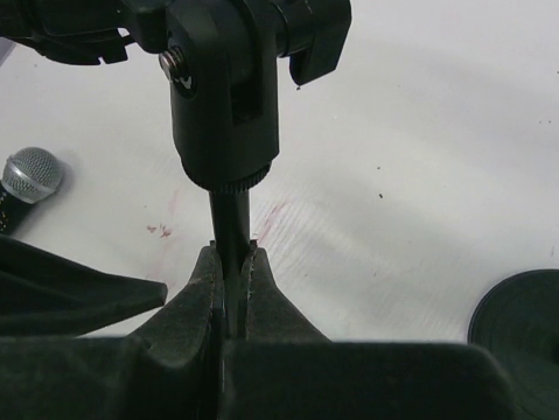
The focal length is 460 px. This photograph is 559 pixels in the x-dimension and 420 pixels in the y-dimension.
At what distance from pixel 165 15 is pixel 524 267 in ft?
1.053

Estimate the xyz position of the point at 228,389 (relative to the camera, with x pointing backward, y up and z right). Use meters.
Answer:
(-0.033, -0.013, -0.004)

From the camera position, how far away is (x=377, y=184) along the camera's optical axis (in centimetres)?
37.1

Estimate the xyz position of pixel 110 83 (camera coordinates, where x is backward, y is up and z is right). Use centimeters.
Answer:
(-46.6, 13.2, -17.7)

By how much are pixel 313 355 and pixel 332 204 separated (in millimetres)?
346

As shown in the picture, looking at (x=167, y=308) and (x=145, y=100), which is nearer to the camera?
(x=167, y=308)

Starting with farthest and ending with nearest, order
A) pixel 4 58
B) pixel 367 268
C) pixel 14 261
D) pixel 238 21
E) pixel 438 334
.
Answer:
pixel 4 58 → pixel 367 268 → pixel 438 334 → pixel 14 261 → pixel 238 21

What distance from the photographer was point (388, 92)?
0.389 metres

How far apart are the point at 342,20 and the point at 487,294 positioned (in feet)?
0.921

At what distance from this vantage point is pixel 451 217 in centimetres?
35.2

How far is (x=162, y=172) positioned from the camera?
0.424 meters

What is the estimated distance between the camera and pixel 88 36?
0.112 meters

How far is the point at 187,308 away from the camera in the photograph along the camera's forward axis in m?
0.095

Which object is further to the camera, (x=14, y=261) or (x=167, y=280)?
(x=167, y=280)

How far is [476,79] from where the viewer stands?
37.3cm

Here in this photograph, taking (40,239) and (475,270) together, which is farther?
(40,239)

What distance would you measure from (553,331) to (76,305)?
28.9cm

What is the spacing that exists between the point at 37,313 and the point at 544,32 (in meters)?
0.406

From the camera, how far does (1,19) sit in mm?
110

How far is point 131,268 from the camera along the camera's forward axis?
0.407 meters

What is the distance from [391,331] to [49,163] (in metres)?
0.337

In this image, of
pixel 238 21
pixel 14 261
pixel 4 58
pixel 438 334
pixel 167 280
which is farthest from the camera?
pixel 4 58

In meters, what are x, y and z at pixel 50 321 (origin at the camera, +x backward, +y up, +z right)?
(-0.159, -0.039, -0.081)
